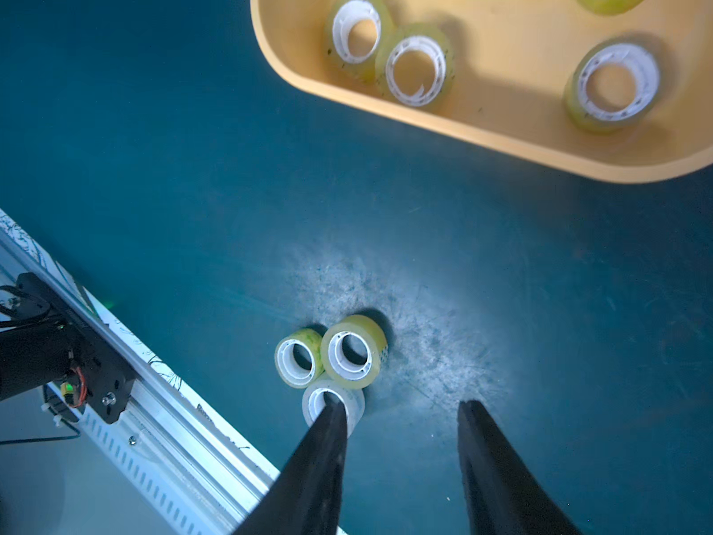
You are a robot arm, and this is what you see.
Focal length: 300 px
the storage box seen at (513, 68) lateral displacement	73 millimeters to the right
gripper advance to level with the storage box seen at (513, 68)	153 millimeters
gripper-frame up/down to the storage box seen at (513, 68)	104 millimeters up
